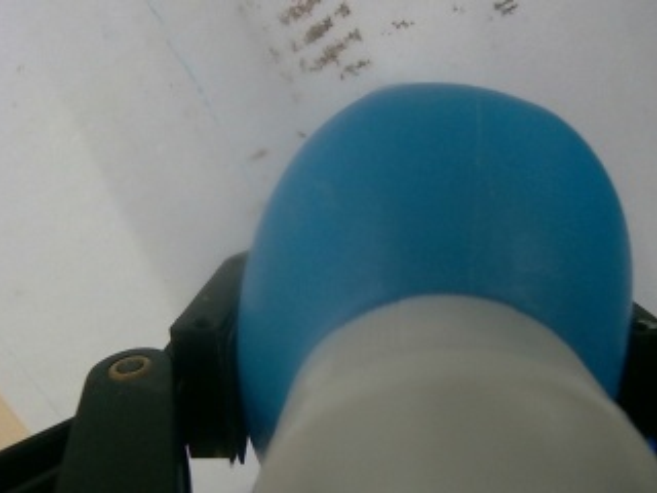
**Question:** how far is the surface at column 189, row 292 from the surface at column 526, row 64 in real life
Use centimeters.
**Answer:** 19.9 cm

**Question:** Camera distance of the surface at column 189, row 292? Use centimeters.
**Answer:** 24.2 cm

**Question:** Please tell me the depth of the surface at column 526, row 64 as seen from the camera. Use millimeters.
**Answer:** 189 mm

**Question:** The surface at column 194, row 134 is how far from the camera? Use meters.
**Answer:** 0.215 m

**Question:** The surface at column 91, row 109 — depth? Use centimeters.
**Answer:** 21.7 cm

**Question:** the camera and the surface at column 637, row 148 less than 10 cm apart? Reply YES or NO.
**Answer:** NO

